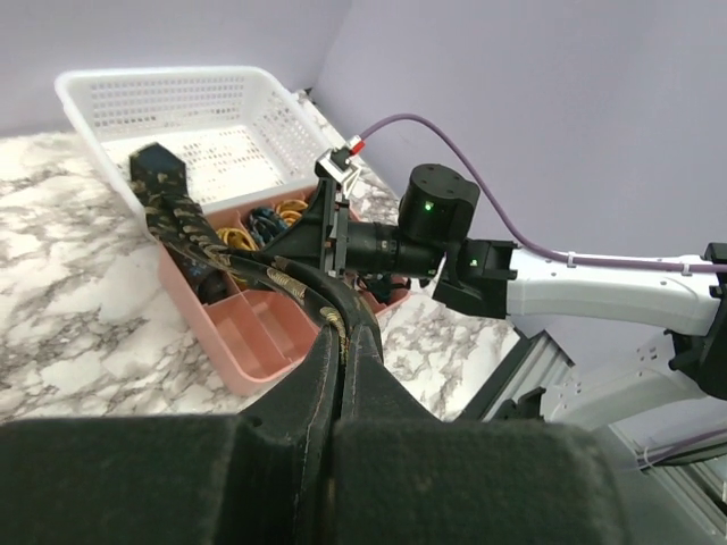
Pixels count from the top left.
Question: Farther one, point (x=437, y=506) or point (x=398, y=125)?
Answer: Point (x=398, y=125) sits farther back.

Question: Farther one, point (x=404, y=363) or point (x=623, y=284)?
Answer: Point (x=404, y=363) sits farther back.

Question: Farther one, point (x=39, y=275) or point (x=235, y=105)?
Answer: Point (x=235, y=105) sits farther back.

